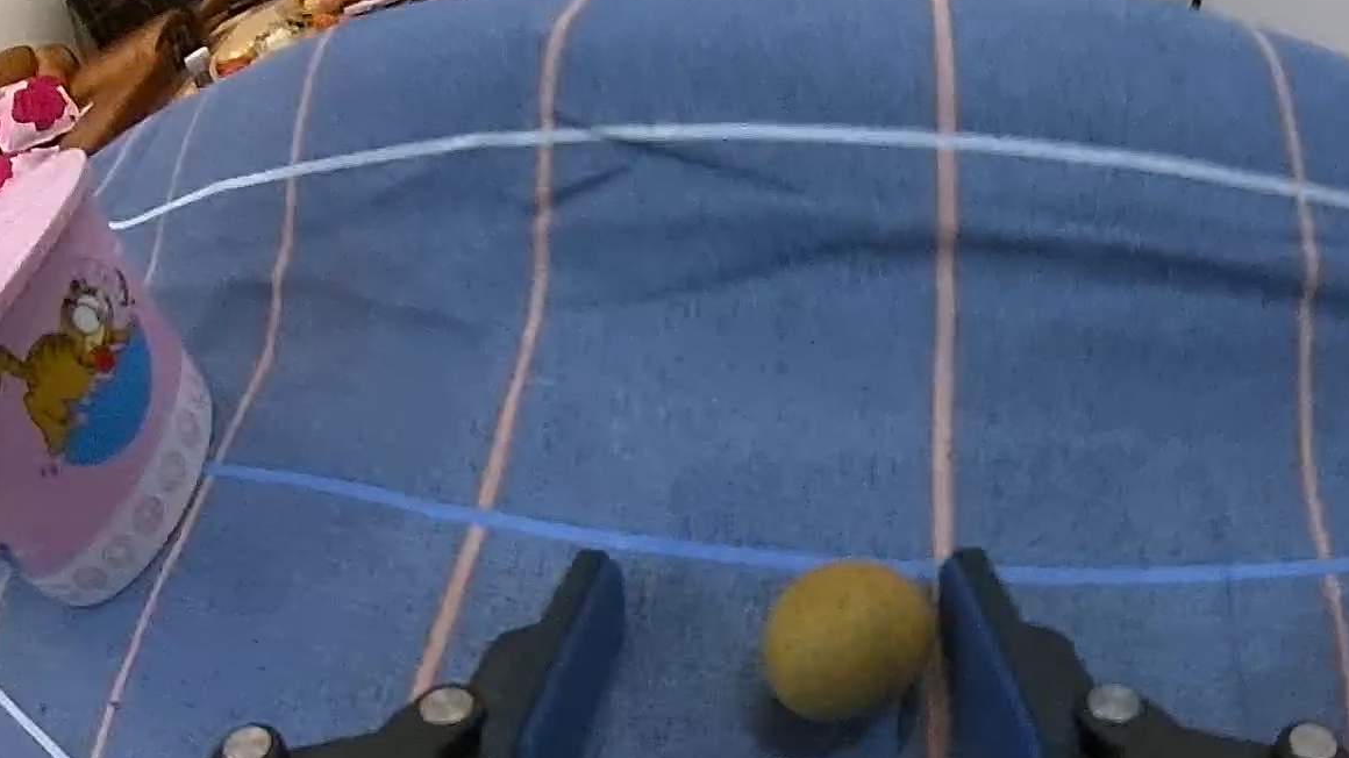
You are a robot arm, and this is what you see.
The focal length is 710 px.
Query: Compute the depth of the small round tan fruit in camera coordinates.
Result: 0.099 metres.
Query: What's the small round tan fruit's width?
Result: 0.027 metres.
